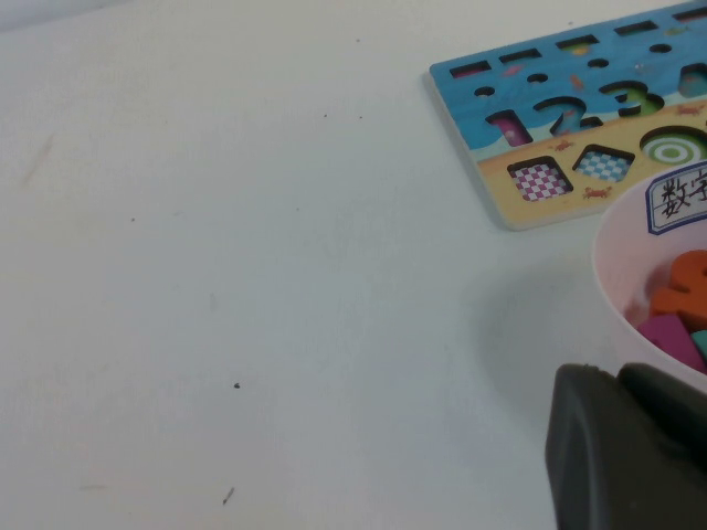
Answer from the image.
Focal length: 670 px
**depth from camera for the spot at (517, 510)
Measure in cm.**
25.1 centimetres

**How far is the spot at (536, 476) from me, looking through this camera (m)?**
0.260 metres

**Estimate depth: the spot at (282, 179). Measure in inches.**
16.7 inches

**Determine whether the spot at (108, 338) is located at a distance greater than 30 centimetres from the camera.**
Yes

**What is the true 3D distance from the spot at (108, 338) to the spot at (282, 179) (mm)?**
143 millimetres

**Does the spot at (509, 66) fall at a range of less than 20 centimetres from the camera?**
No

